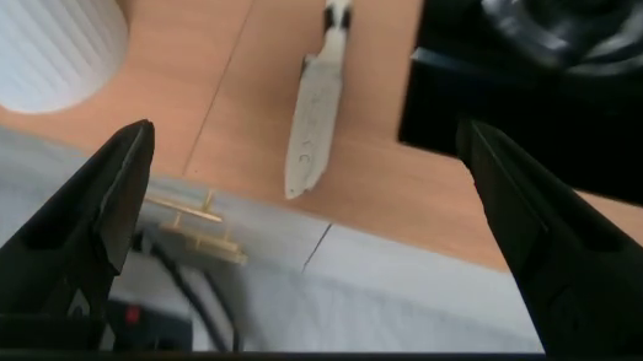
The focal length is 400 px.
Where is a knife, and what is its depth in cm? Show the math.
Pixel: (315, 120)
Endpoints: (300, 84), (341, 92)
Size in the image = sqrt((341 - 300)^2 + (92 - 84)^2) = 42 px
Actual size ≈ 4.1 cm
Depth = focal length * actual size / size in the image = 400 * 4.1 / 42 = 39.0 cm
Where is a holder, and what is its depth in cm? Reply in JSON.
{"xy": [10, 23], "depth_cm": 30.9}
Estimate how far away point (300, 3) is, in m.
0.445
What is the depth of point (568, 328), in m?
0.079
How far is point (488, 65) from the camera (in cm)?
41.5
